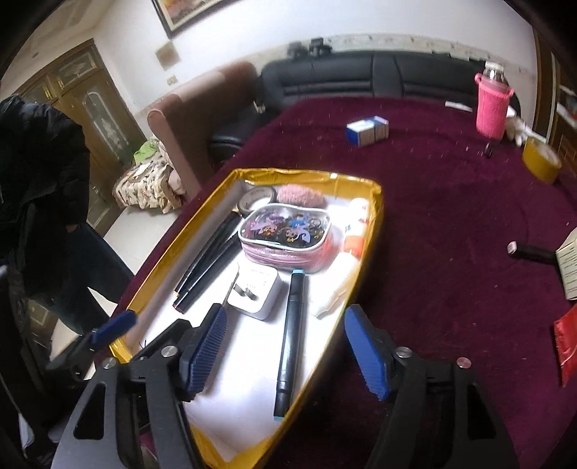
[request] What's the range from the camera to the spot at (170, 273)? Answer in a sentence.
[reply] The spot at (170, 273) lies at roughly 268 mm from the camera.
[request] Roughly how far is the spot at (161, 245) from the spot at (269, 103) in the actual scene? Answer in a sentence.
[reply] The estimated distance from the spot at (269, 103) to the spot at (161, 245) is 1460 mm.
[request] The spot at (269, 103) or the spot at (360, 428): which one is nearer the camera? Answer in a sentence.
[reply] Of the spot at (269, 103) and the spot at (360, 428), the camera is closer to the spot at (360, 428).
